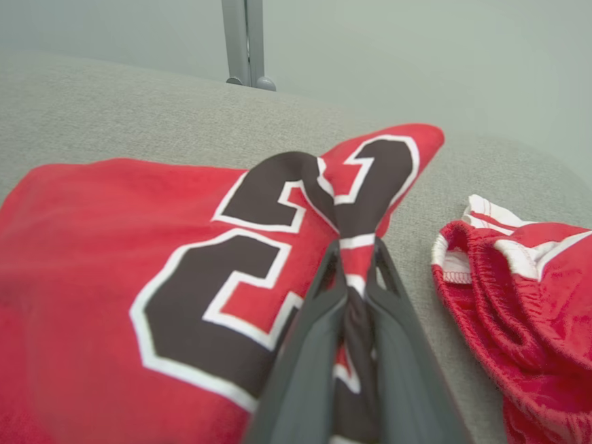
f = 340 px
- Give me the range from the camera to the cushion located at (11, 106). No need to be exact. Reply in plain English.
- From the viewpoint of this photo, the cushion located at (11, 106) is 0.31 m away.
- Estimate the camera's range to the point at (159, 124). No need to be exact. Reply in plain English.
- The distance between the lens and the point at (159, 124) is 0.30 m.
- Where along the depth axis is the shorts located at (588, 318), counting from the camera? No need to be exact. Reply in plain English.
- Looking through the camera, the shorts located at (588, 318) is about 0.14 m away.
- How much more distant than the point at (505, 281) is the point at (583, 58)? No need to be exact. Reply in plain English.
- The range offset of the point at (583, 58) beyond the point at (505, 281) is 0.34 m.
